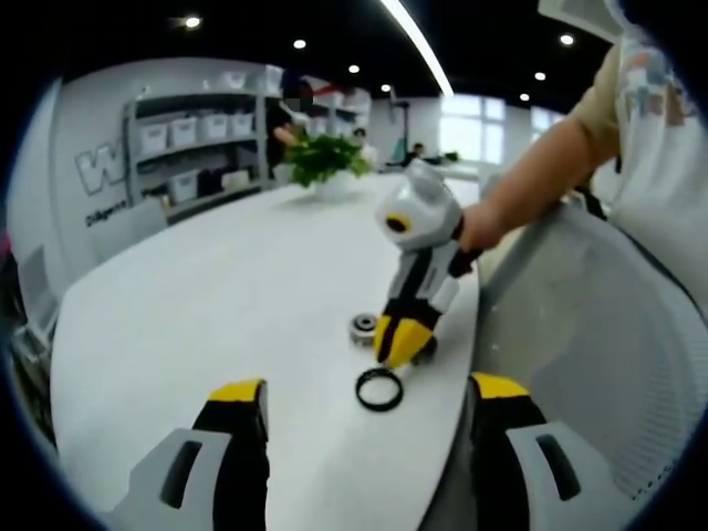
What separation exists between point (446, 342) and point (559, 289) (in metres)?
0.15

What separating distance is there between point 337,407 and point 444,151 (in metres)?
4.87

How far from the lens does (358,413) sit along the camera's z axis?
189 millimetres

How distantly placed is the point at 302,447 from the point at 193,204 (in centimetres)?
225.4

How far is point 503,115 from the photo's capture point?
325.5 cm

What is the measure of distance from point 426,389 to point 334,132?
3850 mm

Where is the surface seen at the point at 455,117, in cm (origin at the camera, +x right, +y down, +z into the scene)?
(184.6, -305.0, 370.0)

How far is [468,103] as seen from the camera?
11.362 ft

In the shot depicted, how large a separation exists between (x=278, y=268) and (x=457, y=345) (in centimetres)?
34.1

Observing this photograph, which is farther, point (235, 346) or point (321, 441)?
point (235, 346)

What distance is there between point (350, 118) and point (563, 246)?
13.949 feet

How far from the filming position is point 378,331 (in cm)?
23.8

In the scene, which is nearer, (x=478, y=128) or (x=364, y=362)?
(x=364, y=362)

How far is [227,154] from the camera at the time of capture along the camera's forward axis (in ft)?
7.22

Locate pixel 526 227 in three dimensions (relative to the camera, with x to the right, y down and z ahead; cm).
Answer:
(25.9, -6.9, 30.4)

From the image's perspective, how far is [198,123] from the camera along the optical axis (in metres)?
1.45

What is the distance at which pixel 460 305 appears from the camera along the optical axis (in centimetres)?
32.4

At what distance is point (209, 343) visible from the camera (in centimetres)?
25.5

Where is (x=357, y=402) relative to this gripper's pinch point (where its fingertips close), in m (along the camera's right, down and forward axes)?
(-0.008, 0.067, 0.084)

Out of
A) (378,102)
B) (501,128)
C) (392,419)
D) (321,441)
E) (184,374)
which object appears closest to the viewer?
(321,441)

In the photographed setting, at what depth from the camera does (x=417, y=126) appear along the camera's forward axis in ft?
13.29

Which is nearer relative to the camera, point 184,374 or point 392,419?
point 392,419

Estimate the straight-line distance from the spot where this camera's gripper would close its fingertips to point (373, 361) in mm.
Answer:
136

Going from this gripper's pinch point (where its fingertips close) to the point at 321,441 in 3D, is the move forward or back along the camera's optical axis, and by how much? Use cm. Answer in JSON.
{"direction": "forward", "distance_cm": 4.6}

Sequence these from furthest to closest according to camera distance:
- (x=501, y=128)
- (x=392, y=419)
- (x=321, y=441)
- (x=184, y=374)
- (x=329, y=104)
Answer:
(x=501, y=128)
(x=329, y=104)
(x=184, y=374)
(x=392, y=419)
(x=321, y=441)

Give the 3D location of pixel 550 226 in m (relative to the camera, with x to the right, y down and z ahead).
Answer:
(0.264, -0.063, 0.249)

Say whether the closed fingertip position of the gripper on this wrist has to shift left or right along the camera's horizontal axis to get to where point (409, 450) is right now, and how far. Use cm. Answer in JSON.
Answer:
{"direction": "right", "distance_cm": 3.6}
